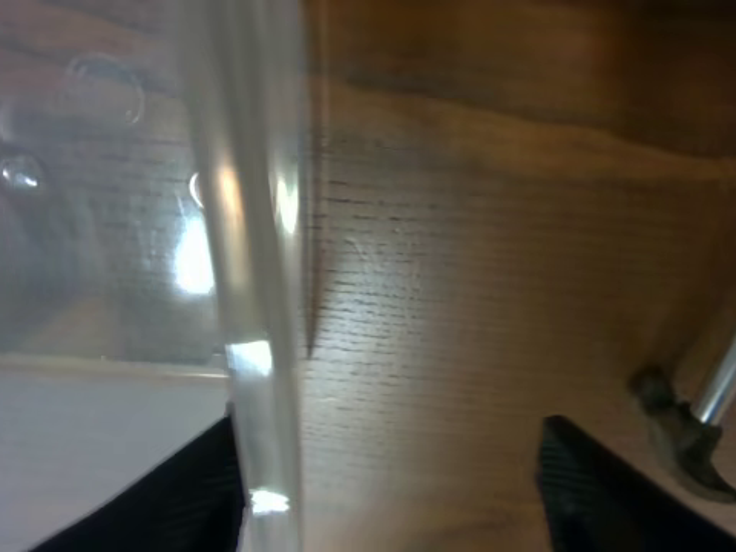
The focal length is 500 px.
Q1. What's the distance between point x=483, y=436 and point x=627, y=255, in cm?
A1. approx 10.0 cm

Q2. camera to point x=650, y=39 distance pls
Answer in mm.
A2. Depth: 126 mm.

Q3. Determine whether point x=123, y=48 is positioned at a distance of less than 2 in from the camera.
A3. no

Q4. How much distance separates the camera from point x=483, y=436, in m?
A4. Its depth is about 0.214 m.

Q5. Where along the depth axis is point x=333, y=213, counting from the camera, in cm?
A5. I'd estimate 15.9 cm.

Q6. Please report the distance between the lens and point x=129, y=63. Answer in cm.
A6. I'd say 13.8 cm.

